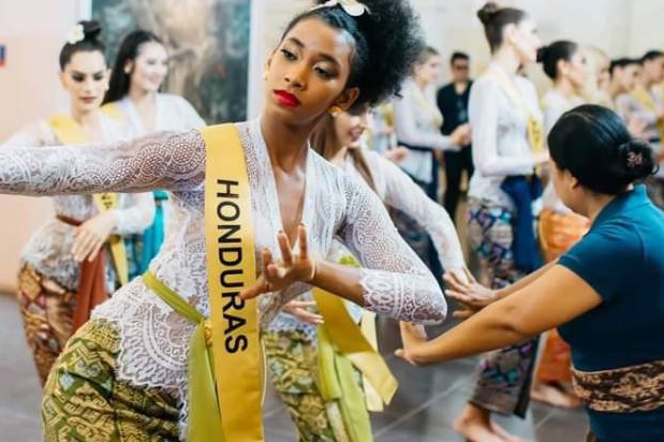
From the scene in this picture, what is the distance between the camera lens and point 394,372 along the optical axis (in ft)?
18.8

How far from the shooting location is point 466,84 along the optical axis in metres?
10.2

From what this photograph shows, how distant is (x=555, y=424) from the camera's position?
5.01 metres

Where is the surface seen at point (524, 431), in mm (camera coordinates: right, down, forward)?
(855, 941, 4875)

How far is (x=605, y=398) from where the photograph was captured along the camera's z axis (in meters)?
2.47

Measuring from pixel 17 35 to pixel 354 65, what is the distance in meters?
5.16

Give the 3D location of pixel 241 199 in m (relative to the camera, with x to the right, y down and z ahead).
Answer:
(-0.17, -0.04, 1.94)

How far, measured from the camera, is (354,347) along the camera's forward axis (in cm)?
299

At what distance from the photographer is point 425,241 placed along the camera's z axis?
23.5ft

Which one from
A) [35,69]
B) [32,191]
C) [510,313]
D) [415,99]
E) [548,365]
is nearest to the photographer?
[32,191]

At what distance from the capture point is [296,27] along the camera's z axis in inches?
81.0

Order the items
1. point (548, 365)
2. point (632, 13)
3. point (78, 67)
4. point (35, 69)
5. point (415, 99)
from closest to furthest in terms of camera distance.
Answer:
point (78, 67) → point (548, 365) → point (35, 69) → point (415, 99) → point (632, 13)

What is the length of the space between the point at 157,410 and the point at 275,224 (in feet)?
1.42

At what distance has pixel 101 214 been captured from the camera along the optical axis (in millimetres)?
3663

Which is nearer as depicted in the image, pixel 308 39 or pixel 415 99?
pixel 308 39

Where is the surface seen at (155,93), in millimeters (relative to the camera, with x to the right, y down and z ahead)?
(-710, -510, 4196)

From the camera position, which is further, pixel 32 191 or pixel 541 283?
pixel 541 283

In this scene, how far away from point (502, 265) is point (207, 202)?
2.95m

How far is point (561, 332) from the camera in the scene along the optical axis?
8.15ft

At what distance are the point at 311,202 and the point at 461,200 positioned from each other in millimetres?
10404

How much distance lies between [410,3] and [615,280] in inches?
29.5

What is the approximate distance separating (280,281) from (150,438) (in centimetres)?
49

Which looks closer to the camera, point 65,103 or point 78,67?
point 78,67
